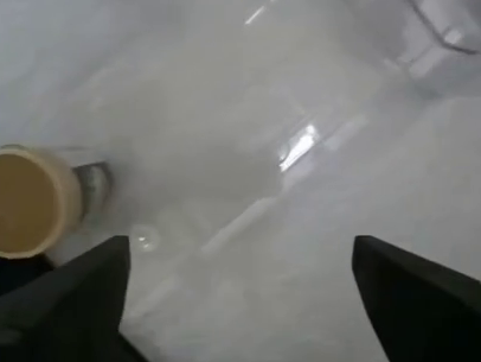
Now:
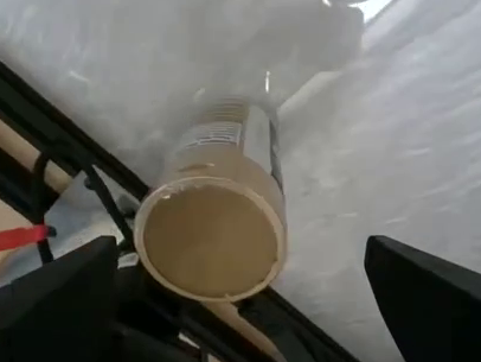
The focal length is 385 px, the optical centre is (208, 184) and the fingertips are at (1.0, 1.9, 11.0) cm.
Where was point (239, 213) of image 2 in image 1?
[35, 182]
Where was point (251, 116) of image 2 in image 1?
[82, 151]
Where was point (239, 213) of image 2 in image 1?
[35, 182]
